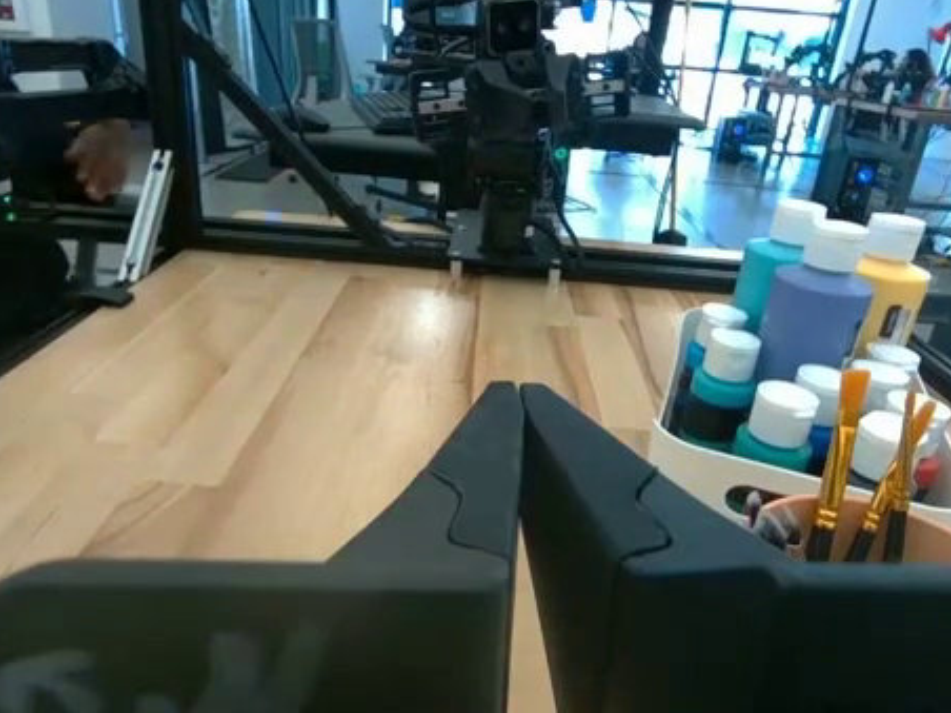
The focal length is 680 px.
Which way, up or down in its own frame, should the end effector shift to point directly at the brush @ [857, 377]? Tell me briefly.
Go down.
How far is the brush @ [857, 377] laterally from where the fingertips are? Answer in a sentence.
The sideways correction needed to align the end effector with the brush @ [857, 377] is 0.099 m right.
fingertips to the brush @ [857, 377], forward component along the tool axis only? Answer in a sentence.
Along where the gripper points, the separation between its tips and the brush @ [857, 377] is 0.076 m.
